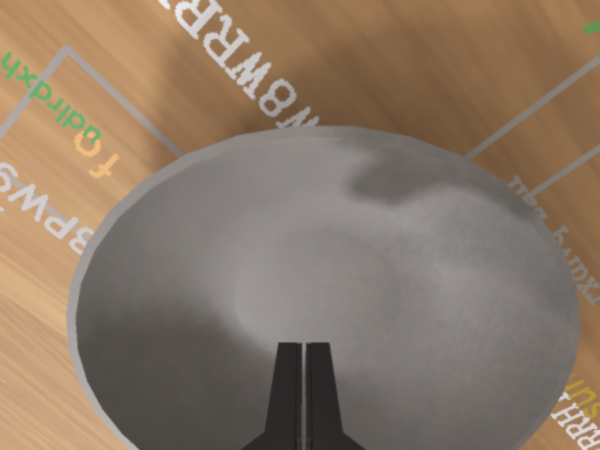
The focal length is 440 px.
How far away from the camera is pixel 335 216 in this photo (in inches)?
6.48

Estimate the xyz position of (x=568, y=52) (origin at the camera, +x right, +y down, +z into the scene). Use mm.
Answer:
(86, -55, 141)

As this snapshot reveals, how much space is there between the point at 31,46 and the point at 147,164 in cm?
5.1

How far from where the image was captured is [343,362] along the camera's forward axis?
198 millimetres

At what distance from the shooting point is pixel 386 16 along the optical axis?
13.7cm

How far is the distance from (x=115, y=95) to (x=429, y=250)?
0.411 ft

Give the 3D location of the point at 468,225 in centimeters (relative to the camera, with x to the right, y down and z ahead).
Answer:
(5.6, 0.0, 14.8)

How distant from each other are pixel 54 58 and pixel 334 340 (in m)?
0.15

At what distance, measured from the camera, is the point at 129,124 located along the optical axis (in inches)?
6.12

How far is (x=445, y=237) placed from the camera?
0.16 m

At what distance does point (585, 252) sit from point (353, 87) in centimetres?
11.3

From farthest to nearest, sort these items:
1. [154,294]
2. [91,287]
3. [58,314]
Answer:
1. [58,314]
2. [154,294]
3. [91,287]

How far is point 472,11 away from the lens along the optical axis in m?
0.14

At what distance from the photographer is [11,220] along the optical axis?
0.17m

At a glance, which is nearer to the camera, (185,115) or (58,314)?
(185,115)

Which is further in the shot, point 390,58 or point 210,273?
point 210,273

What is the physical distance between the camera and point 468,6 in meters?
0.14

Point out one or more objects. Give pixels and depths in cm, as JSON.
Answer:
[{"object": "bowl", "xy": [335, 265], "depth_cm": 17.5}]
